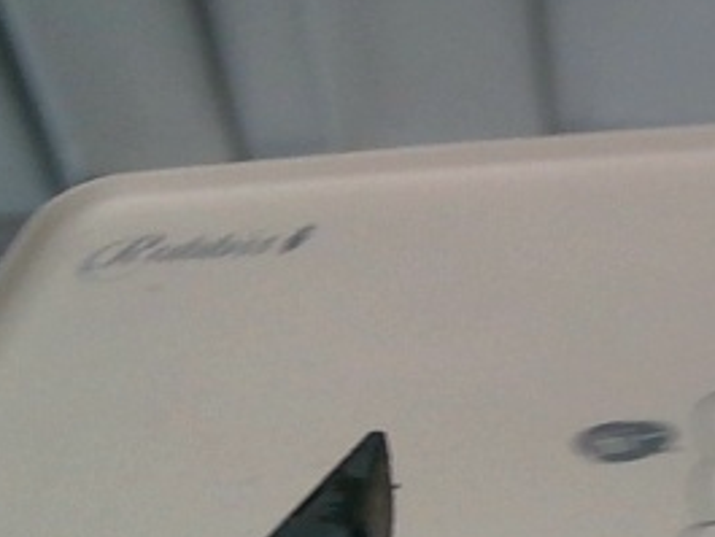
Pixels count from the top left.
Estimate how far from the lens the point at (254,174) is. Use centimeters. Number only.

53.1

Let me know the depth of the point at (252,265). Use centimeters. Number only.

49.4

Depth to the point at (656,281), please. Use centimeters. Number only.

42.5

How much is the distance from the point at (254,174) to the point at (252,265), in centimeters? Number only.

5.7

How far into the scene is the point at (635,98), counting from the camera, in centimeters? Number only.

47.3

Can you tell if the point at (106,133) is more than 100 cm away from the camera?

Nope.

